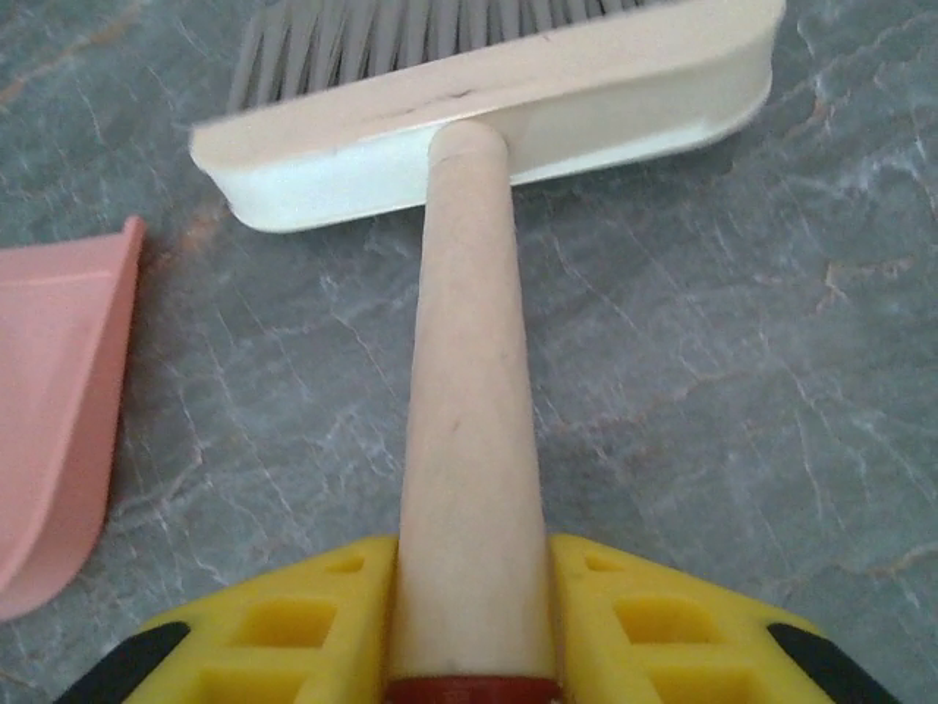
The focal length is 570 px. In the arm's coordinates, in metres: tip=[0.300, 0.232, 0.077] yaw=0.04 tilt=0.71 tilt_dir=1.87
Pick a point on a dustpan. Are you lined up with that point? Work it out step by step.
Dustpan: pixel (66, 292)
Going straight down, the gripper lands at: (477, 562)
Gap right in the picture ≈ -0.155 m
Gap up in the picture ≈ 0.076 m
Picture right, in the arm's axes = (cos(yaw), sin(yaw)) = (cos(0.04), sin(0.04)) = (0.999, 0.040)
Picture up, in the arm's axes = (-sin(yaw), cos(yaw)) = (-0.040, 0.999)
Move = gap right × picture right + gap up × picture up = -0.155 × (0.999, 0.040) + 0.076 × (-0.040, 0.999) = (-0.158, 0.070) m
Target = tip + move = (0.300, 0.232) + (-0.158, 0.070) = (0.142, 0.302) m
Distance to move = √((-0.158)² + 0.070²) = 0.173 m
Lined up (within 0.02 m)? 0.173 ≥ 0.02, so no
